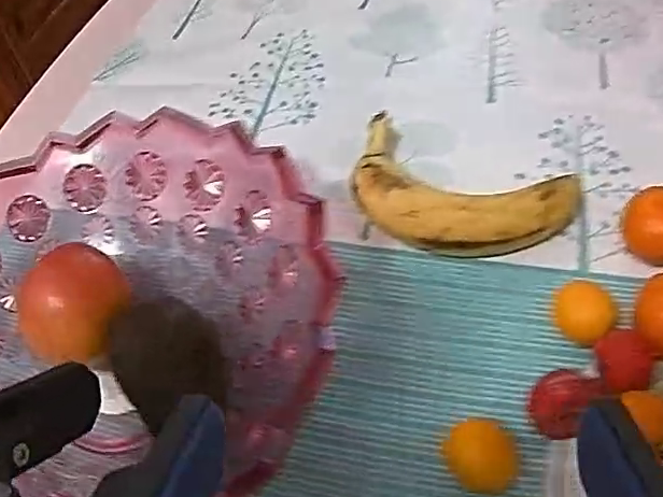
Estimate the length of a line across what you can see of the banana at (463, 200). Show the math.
Real size ≈ 12.5 cm
Endpoints: (356, 165), (558, 232)
Size in pixels = √((558 − 356)² + (232 − 165)²) = 213 px
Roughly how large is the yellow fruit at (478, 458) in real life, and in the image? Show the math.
Real size ≈ 3.2 cm
Endpoints: (459, 482), (504, 428)
Size in pixels = √((504 − 459)² + (482 − 428)²) = 70 px
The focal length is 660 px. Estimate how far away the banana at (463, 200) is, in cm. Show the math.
Distance from the camera = focal length × real size / size in pixels = 660 × 12.5 / 213 = 38.7 cm
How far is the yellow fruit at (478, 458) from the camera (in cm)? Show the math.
Distance from the camera = focal length × real size / size in pixels = 660 × 3.2 / 70 = 30.2 cm
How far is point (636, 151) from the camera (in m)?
0.415
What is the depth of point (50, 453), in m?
0.124
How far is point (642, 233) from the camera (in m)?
0.345
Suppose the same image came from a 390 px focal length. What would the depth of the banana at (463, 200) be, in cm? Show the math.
Distance from the camera = focal length × real size / size in pixels = 390 × 12.5 / 213 = 22.9 cm
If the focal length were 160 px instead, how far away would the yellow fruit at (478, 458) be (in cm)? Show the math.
Distance from the camera = focal length × real size / size in pixels = 160 × 3.2 / 70 = 7.3 cm
